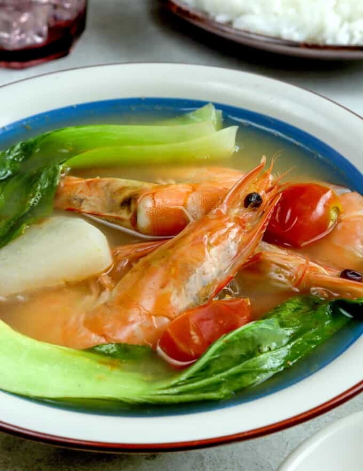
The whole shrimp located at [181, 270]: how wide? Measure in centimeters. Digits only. 2.8
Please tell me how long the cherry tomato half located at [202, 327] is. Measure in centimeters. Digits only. 3.7
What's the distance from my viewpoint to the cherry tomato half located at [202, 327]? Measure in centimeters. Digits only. 37.6
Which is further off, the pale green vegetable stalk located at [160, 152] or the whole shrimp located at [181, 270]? pale green vegetable stalk
